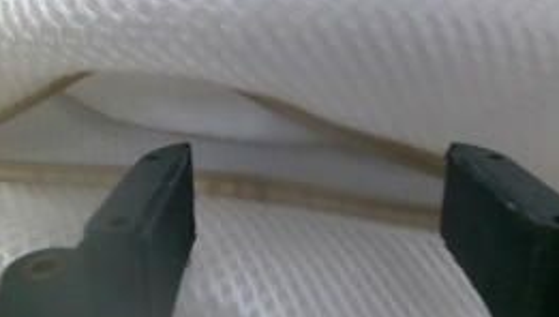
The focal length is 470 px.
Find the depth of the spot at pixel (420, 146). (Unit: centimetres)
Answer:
12.3 centimetres
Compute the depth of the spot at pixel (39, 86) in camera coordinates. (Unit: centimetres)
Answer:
11.0 centimetres
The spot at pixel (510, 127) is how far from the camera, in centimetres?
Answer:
11.4 centimetres
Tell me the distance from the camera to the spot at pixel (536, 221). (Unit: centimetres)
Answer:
7.1 centimetres
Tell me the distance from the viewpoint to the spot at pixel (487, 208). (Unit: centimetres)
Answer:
8.4 centimetres
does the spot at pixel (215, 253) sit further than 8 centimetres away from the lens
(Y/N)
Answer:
Y
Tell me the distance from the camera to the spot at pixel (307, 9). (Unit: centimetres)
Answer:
10.9 centimetres
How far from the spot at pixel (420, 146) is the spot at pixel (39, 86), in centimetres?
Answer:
9.6 centimetres
